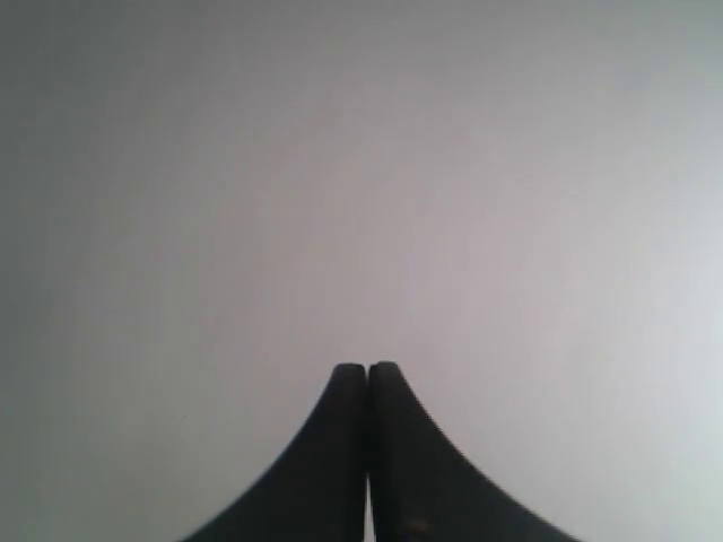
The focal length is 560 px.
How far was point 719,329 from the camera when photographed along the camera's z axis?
0.875 m

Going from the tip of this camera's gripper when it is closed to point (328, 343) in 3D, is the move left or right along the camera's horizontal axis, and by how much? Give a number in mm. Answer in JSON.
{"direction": "left", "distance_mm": 49}

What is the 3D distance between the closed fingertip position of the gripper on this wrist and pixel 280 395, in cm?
73.5

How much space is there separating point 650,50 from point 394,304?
62.3 cm

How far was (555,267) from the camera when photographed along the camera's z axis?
0.884 metres

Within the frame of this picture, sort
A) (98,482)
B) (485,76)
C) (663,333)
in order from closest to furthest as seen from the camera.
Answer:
1. (98,482)
2. (663,333)
3. (485,76)

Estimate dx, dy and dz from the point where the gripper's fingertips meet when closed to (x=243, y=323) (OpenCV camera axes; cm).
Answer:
(-17.7, 7.8, 72.4)

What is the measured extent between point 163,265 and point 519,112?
625mm

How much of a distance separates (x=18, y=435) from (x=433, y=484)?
89.7 cm

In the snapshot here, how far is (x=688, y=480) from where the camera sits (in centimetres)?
82.9

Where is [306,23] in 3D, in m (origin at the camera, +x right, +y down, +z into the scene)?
(-0.090, -0.385, 0.952)

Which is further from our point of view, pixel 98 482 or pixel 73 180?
pixel 73 180

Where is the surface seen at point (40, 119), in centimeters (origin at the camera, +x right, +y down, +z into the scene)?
(-50.6, -20.7, 89.1)

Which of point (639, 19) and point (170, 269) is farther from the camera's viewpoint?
point (639, 19)

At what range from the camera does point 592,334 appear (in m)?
0.865

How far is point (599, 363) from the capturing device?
0.858m

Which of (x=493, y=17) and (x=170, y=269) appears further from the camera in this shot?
(x=493, y=17)

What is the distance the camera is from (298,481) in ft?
0.244

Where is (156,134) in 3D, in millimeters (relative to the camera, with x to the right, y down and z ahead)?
(-326, -184, 900)

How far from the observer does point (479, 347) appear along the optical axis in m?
0.854

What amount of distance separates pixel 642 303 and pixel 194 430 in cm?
70.5

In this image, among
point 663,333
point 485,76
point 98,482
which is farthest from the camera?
point 485,76

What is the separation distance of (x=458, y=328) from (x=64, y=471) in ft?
1.960

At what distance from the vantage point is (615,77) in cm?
94.9

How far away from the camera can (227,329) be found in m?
0.841

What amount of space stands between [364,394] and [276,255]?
2.561ft

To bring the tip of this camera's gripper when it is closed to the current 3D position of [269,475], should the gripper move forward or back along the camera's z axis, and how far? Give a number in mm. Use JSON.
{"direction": "back", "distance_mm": 44}
